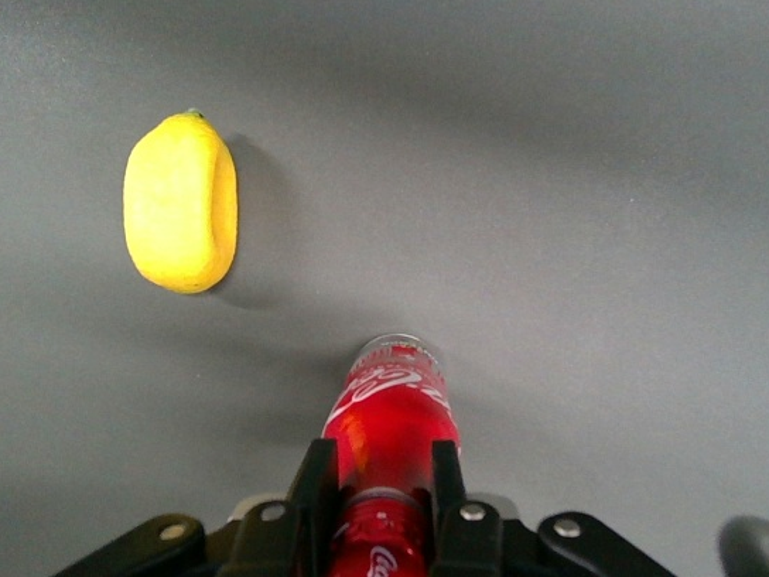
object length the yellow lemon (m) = 0.08
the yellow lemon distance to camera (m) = 0.24
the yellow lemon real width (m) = 0.05
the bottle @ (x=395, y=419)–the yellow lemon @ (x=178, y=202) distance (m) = 0.14
